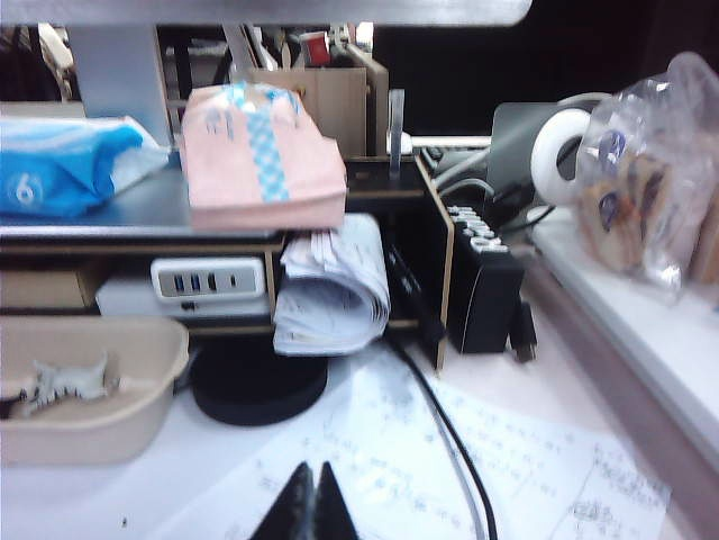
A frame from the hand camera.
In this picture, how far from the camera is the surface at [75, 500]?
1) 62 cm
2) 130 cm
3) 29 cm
3

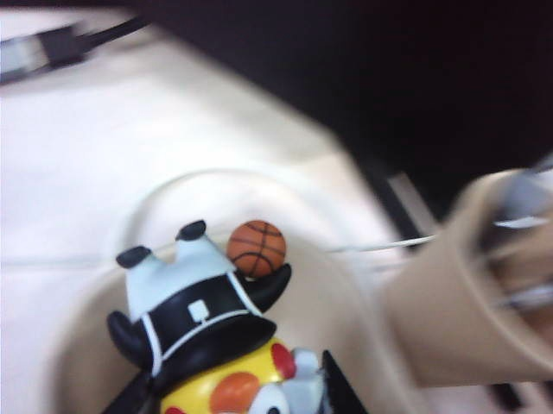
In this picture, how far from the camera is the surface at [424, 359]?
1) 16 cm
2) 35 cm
1

